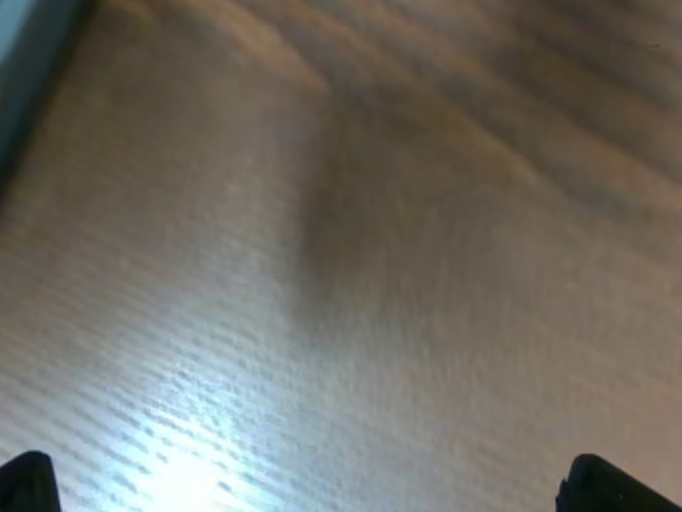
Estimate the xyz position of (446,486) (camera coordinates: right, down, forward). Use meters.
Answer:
(0.033, 0.073, 0.207)

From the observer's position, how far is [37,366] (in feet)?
0.68

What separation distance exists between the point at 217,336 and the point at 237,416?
1.05 inches

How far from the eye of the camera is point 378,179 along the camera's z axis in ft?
0.68

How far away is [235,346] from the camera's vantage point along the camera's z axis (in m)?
0.21

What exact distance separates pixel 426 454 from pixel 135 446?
9.4 centimetres

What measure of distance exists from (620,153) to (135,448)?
18.0 centimetres

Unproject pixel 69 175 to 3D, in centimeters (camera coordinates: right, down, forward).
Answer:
(-8.8, -2.6, 20.7)

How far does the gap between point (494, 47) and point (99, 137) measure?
0.13 meters

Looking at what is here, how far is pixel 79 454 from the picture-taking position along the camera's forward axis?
0.21 metres

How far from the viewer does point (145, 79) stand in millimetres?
206

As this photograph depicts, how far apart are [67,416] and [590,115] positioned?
0.19 m

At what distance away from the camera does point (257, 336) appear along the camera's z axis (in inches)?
8.14

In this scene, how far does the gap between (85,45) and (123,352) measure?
0.10 m

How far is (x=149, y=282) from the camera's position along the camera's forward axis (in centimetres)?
20.7

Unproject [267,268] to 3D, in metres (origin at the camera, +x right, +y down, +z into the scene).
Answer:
(-0.024, 0.004, 0.207)

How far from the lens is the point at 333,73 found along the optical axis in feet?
0.68

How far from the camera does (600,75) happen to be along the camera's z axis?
205mm
